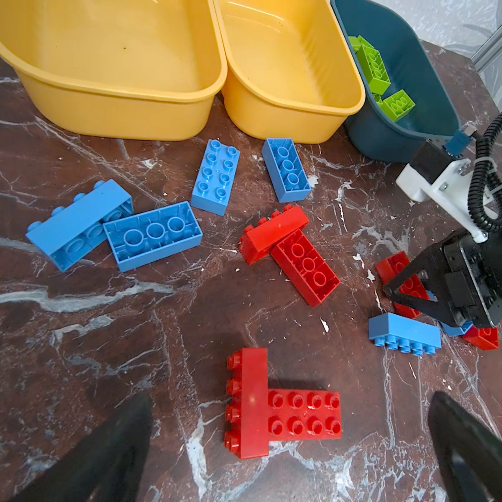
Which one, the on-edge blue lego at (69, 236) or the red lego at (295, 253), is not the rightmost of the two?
the on-edge blue lego
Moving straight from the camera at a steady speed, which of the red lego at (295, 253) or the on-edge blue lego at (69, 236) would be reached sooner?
the on-edge blue lego
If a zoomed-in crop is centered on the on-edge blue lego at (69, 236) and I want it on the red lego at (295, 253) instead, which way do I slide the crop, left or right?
right
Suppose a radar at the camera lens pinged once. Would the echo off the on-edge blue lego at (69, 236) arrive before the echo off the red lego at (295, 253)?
yes
